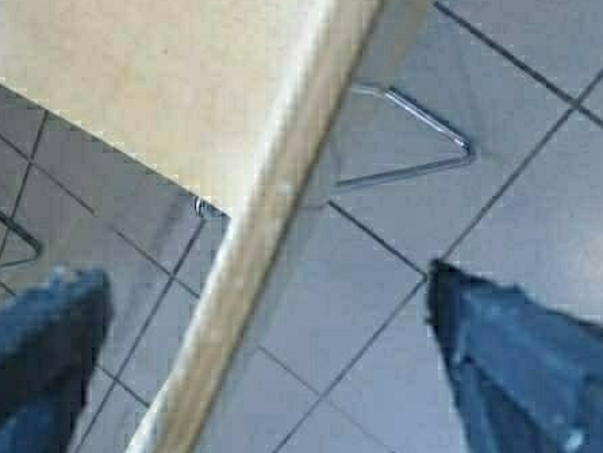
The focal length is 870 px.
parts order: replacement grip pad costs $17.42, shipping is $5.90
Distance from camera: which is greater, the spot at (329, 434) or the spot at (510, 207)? The spot at (329, 434)
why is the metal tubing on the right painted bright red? it isn't red, the tubing on the right is a shiny silver colour.
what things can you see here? there's a pale wood-coloured panel with a thick edge, a grey tiled floor, some bent shiny metal tubing and two dark blue gripper fingers.
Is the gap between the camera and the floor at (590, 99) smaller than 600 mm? No
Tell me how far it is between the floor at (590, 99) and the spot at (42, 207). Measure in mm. ~760 mm
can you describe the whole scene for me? it's a tilted, slightly blurry view looking down past a light wood-look surface to a tiled floor with dark grout lines. bent metal tubes show near the floor on both sides of the surface. dark bluish gripper fingers poke in at the lower left and lower right.
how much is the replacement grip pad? the replacement grip pad costs $17.42.
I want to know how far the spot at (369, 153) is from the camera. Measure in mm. ~1009 mm
